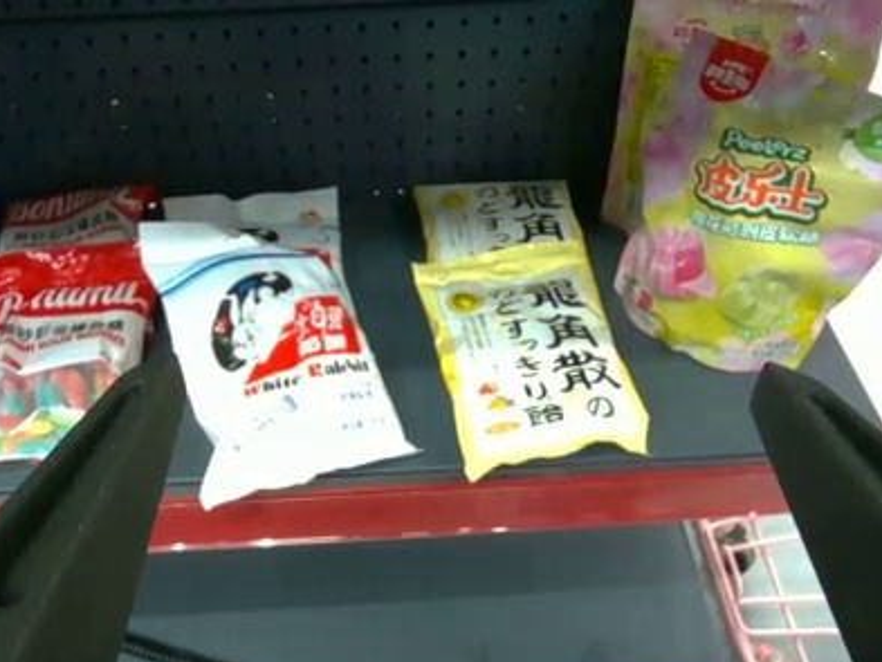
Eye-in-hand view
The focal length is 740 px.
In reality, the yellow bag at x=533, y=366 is 4.7 inches wide.
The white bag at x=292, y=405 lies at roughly 17.3 inches from the camera.
